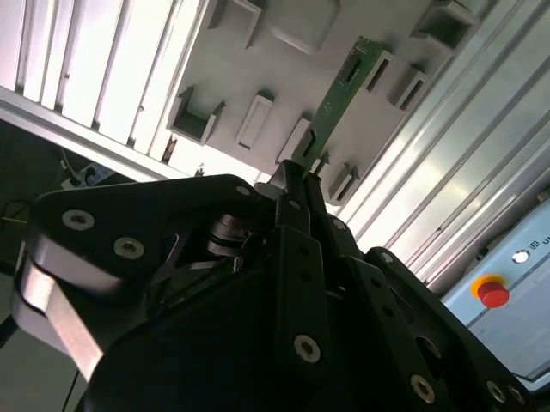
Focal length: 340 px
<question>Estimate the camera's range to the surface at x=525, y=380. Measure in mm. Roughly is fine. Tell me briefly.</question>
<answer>481 mm from the camera.</answer>
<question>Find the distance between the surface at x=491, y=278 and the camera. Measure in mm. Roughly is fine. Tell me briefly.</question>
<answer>381 mm from the camera.</answer>
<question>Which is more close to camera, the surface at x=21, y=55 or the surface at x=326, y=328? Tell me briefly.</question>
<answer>The surface at x=326, y=328, it seems.</answer>
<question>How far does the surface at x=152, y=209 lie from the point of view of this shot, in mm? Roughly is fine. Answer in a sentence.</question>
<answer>It's about 86 mm away.</answer>
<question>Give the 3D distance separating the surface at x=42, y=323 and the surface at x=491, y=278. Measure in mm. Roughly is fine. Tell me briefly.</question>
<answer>Straight line: 430 mm.</answer>
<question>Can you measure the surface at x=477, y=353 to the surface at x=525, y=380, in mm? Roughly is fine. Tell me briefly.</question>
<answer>Estimated: 541 mm.</answer>
